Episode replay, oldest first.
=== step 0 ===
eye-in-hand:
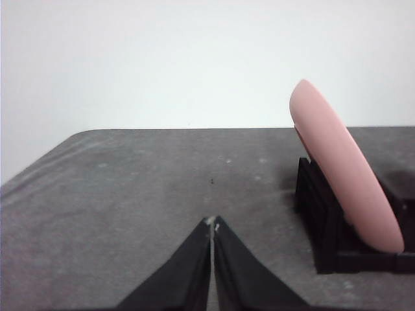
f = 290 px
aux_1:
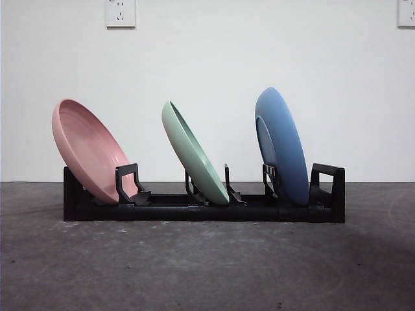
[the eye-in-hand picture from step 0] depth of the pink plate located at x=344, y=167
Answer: 9.2 in
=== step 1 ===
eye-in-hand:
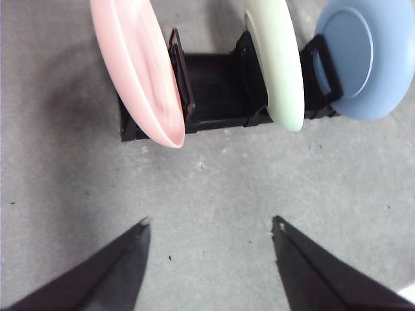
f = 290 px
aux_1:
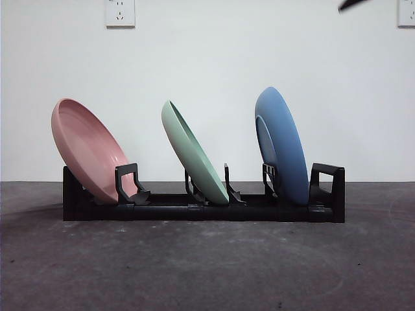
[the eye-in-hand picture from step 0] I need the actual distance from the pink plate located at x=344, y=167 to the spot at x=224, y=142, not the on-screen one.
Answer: 16.9 in
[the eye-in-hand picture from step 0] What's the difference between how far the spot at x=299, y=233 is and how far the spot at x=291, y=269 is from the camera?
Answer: 2.1 in
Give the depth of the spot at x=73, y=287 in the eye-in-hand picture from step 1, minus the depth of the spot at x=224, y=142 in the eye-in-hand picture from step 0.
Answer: -22.8 in
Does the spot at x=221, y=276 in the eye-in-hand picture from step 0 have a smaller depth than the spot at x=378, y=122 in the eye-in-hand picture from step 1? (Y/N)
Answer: Y
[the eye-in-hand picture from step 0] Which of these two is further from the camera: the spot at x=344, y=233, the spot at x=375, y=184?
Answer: the spot at x=344, y=233
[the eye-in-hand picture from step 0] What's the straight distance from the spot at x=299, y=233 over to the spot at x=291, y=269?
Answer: 2.5 in
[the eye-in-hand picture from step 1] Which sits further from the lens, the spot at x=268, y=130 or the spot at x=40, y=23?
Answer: the spot at x=268, y=130
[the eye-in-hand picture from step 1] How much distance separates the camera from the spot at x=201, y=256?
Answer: 14.6 in
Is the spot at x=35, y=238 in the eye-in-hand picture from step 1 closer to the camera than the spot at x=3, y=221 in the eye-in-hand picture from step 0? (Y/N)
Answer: Y
